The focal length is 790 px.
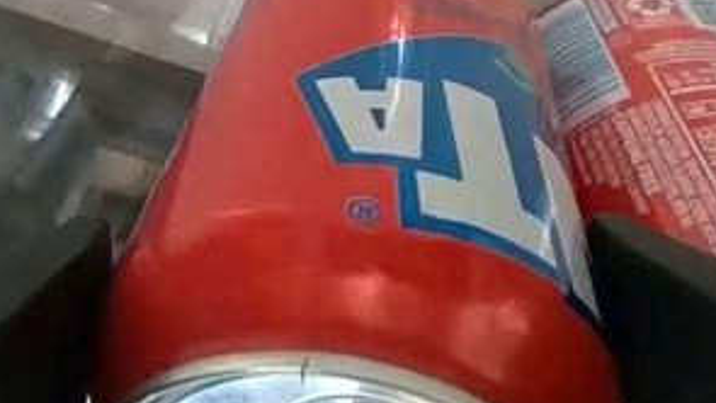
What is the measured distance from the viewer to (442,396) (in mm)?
87

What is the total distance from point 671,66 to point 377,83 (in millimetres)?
83

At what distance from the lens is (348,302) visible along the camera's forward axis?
88 millimetres

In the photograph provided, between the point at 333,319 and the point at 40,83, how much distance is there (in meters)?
0.13

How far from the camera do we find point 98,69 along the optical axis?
0.22 meters

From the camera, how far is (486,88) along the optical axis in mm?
119

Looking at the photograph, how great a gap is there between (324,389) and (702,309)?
40 millimetres

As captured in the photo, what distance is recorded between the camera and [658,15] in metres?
0.18

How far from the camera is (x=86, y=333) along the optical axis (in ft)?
0.30

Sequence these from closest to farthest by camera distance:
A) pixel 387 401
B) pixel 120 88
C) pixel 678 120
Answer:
pixel 387 401, pixel 678 120, pixel 120 88

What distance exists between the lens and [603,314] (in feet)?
0.34

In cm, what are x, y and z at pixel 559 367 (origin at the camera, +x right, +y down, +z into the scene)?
(2.2, 1.8, 9.3)

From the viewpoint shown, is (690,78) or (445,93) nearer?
(445,93)

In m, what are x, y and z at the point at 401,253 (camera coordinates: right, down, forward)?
(0.005, 0.006, 0.091)

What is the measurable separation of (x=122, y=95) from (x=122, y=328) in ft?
0.42

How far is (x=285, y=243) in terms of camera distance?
9.1 cm

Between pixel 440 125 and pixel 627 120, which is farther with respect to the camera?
pixel 627 120

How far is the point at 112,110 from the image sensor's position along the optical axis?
0.20m

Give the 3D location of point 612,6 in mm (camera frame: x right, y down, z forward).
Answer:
(59, -46, 185)

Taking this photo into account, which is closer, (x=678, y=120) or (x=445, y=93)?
(x=445, y=93)

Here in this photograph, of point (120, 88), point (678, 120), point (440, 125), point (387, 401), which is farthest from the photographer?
point (120, 88)

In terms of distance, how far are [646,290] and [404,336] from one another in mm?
29
